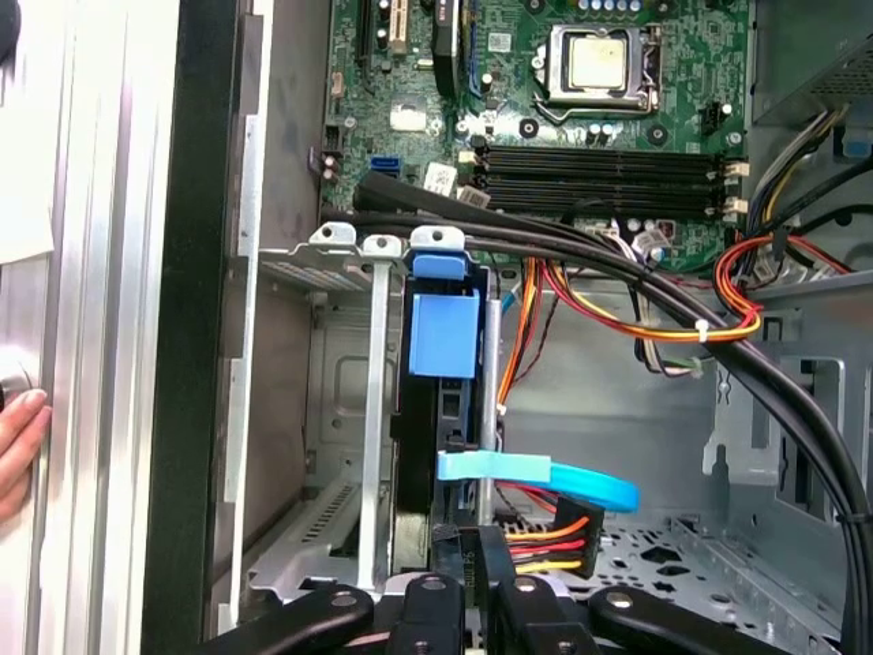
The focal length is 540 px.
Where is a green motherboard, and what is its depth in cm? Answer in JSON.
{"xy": [386, 105], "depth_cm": 31.7}
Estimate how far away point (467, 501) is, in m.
0.18
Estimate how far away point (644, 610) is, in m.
0.10
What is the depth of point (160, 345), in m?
0.16
